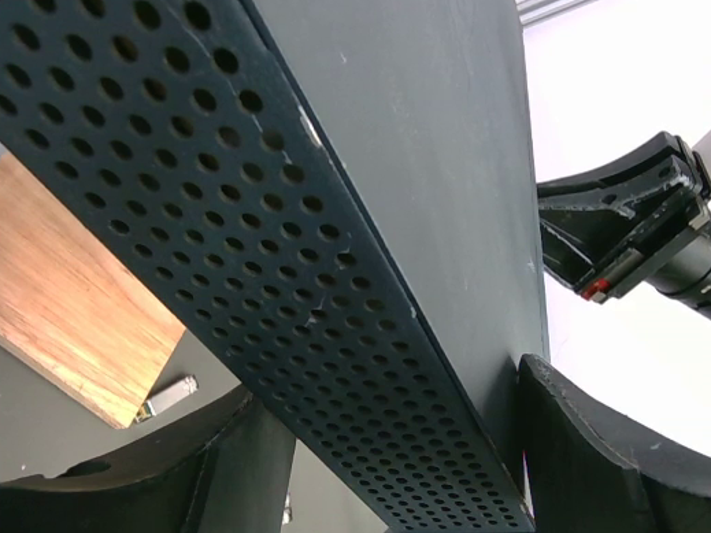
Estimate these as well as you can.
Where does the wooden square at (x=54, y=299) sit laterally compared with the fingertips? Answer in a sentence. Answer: The sideways correction needed to align the end effector with the wooden square at (x=54, y=299) is 0.225 m left.
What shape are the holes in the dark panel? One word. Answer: Round
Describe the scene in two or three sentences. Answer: A dark grey box-like object with a perforated face fills much of the view, between two black gripper fingers at the bottom. A flat piece of light wood lies on a grey surface at the left, with a small metallic item by its corner. At the right, another black gripper-like device with a small red part stands out against a bright white background.
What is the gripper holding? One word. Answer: Box
